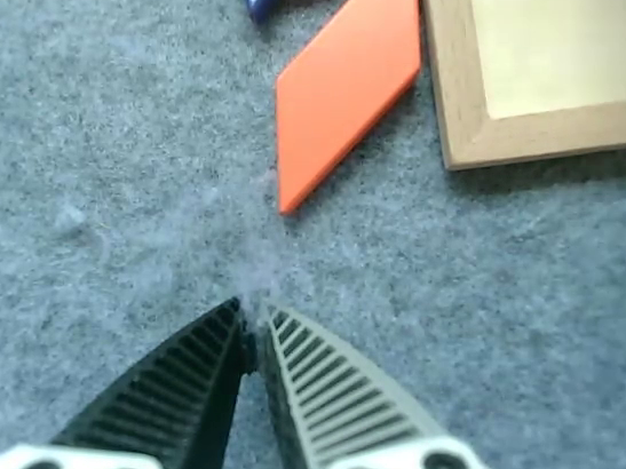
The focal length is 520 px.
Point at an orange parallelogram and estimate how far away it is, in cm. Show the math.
Location: (349, 82)
Endpoints: (305, 45), (383, 114)
Apparent span = √((383 − 305)² + (114 − 45)²) = 104 px
True span ≈ 2.6 cm
Depth = focal length × true span / apparent span = 520 × 2.6 / 104 = 13.0 cm
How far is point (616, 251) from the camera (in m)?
0.125
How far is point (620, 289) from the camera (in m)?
0.124
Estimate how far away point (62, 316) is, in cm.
14.3
